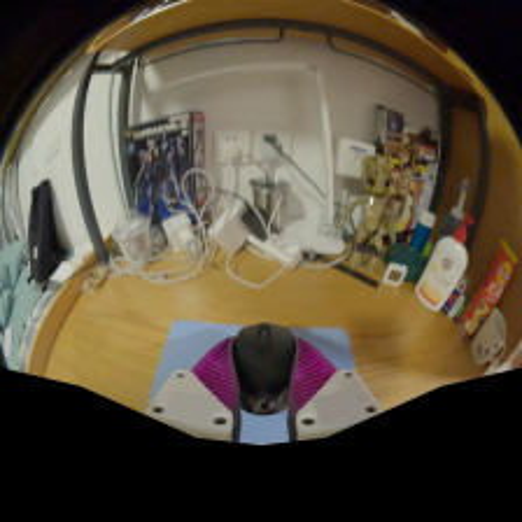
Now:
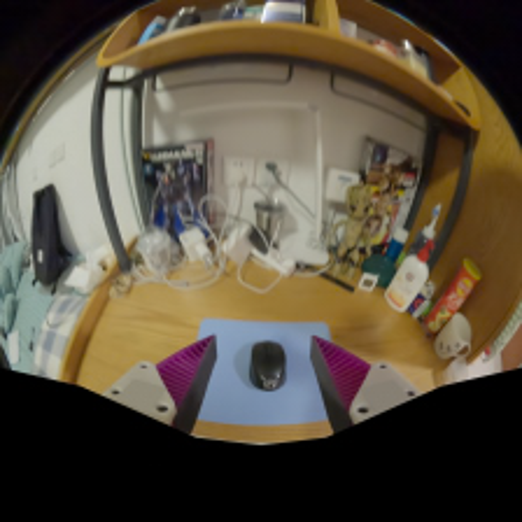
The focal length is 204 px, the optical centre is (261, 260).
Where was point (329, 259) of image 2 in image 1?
[345, 248]
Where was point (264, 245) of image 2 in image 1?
[262, 230]
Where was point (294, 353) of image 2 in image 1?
hidden
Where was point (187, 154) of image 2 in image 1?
[171, 128]
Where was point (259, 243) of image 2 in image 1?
[256, 227]
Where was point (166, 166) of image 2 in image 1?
[150, 143]
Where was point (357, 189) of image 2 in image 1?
[375, 160]
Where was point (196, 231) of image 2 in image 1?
[182, 216]
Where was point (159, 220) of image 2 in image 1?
[143, 205]
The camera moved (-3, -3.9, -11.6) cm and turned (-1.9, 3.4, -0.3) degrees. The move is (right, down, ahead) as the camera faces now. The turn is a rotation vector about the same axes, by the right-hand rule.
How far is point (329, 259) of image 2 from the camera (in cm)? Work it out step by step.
Same point in image 1: (345, 248)
Lens distortion: too large to triangulate
Estimated depth ≈ 56.8 cm
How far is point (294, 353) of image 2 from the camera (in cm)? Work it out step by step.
Same point in image 1: hidden, so can't triangulate
Estimated depth ≈ 35.7 cm
